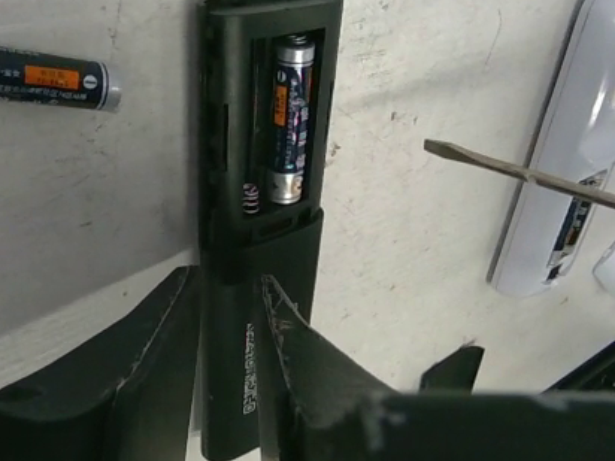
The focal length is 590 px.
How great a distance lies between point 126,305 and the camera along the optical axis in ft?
0.503

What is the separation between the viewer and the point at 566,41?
8.85 inches

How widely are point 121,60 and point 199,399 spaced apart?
0.115 m

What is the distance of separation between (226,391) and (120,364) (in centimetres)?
9.7

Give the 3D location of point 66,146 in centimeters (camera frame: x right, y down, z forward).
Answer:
(-5.1, -1.8, 12.0)

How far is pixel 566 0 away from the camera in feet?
0.691

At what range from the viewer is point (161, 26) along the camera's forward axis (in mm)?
120

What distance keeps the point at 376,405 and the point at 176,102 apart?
0.110 m

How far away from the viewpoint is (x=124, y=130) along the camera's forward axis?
0.127 meters

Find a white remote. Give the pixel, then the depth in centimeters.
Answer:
[584,151], 23.8 centimeters

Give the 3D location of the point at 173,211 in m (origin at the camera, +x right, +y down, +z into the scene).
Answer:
(-0.034, -0.005, 0.147)

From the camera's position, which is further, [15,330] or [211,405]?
[211,405]

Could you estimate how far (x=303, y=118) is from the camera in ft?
0.468

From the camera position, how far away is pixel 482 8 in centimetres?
18.4

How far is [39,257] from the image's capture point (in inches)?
5.08

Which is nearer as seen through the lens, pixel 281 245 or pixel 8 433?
pixel 8 433

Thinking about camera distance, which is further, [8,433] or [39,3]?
[39,3]

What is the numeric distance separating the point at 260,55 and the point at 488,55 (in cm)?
10.1
